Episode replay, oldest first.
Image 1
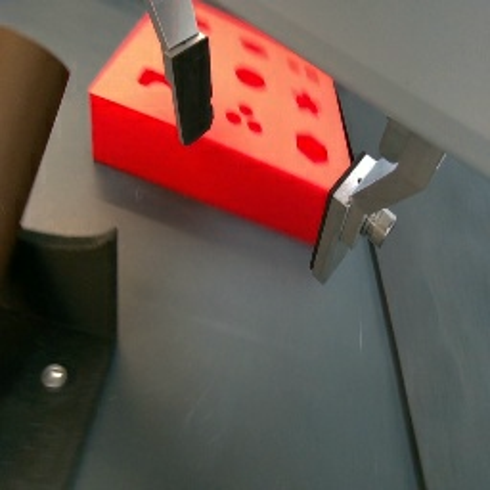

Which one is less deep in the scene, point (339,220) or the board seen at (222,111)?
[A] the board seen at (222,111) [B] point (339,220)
B
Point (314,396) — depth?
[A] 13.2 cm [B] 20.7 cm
B
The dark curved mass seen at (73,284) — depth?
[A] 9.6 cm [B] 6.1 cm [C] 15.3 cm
C
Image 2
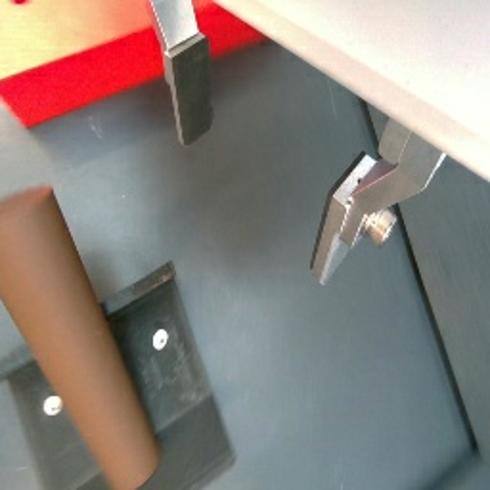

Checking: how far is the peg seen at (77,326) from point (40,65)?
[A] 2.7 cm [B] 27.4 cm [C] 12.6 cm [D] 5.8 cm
C
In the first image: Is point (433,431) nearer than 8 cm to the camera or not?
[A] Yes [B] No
B
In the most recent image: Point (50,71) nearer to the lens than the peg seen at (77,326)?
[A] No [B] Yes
A
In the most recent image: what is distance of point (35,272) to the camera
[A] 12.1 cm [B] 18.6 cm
A
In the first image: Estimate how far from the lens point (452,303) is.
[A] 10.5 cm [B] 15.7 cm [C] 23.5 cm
C
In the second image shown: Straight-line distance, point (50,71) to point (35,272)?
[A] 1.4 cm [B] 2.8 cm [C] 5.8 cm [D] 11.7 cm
D
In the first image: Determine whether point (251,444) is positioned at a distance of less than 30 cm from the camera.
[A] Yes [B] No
A
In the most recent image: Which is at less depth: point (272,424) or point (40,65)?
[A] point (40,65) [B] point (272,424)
A
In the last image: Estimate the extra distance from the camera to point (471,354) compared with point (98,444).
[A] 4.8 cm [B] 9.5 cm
B
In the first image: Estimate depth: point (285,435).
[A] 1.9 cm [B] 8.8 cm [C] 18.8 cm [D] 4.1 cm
C
